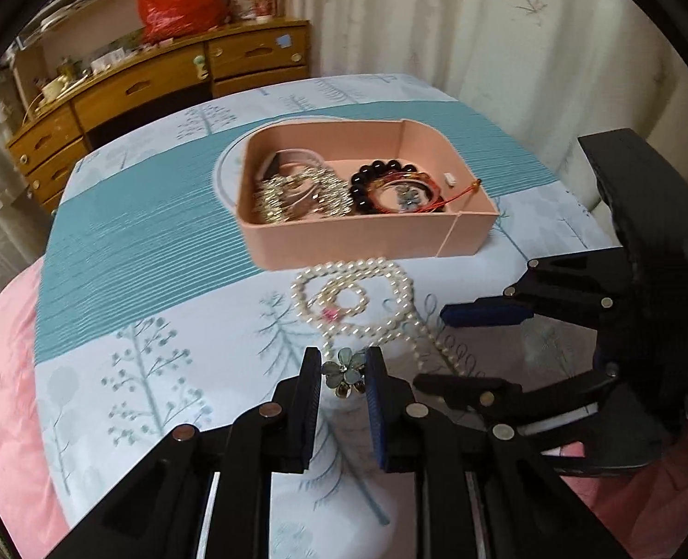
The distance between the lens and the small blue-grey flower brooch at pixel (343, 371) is 12 cm.
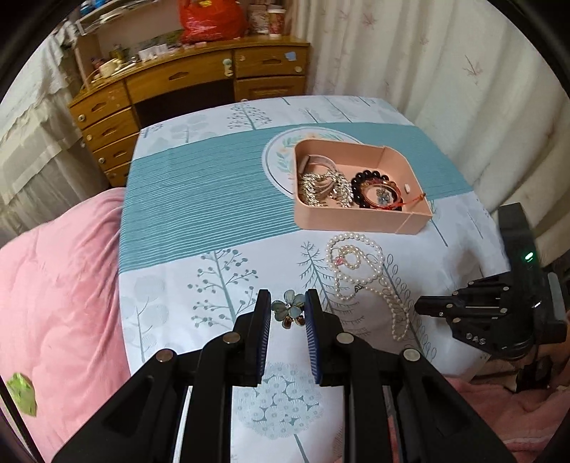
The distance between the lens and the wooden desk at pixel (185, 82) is 70 cm.
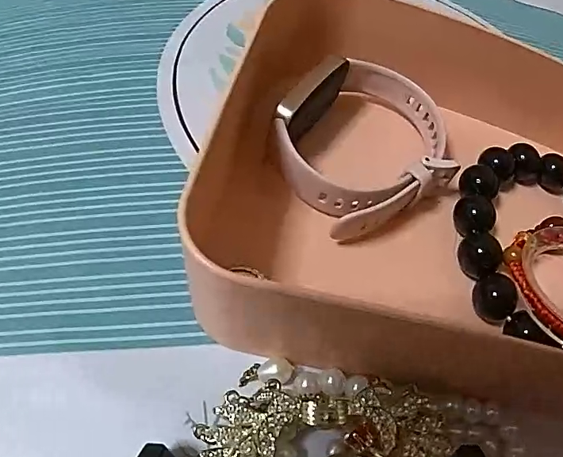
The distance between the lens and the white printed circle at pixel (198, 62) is 20 cm.
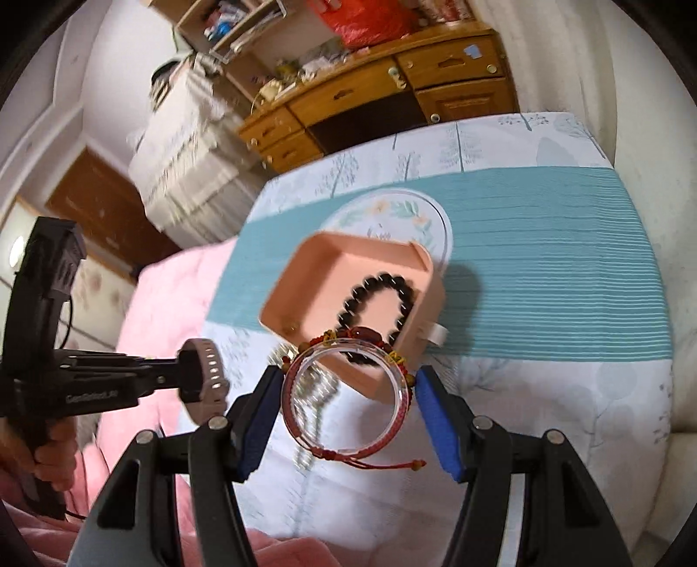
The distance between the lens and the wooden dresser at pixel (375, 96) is 76 cm.
